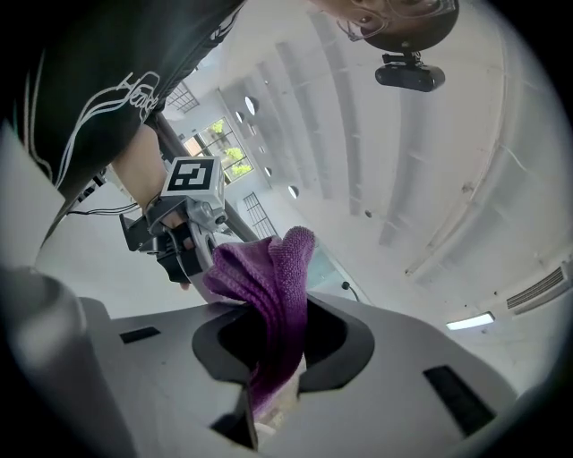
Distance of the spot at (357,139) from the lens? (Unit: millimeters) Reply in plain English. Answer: The estimated depth of the spot at (357,139) from the camera is 2796 millimeters.
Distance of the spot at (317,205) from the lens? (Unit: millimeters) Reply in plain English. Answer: The estimated depth of the spot at (317,205) from the camera is 6116 millimeters.
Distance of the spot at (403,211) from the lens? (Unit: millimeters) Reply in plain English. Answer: The estimated depth of the spot at (403,211) from the camera is 2580 millimeters.
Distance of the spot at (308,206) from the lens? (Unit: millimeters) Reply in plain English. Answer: The estimated depth of the spot at (308,206) from the camera is 6307 millimeters.
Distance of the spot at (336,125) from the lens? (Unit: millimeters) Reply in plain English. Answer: The estimated depth of the spot at (336,125) from the camera is 3008 millimeters.
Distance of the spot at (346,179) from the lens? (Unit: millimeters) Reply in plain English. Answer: The estimated depth of the spot at (346,179) from the camera is 4024 millimeters.
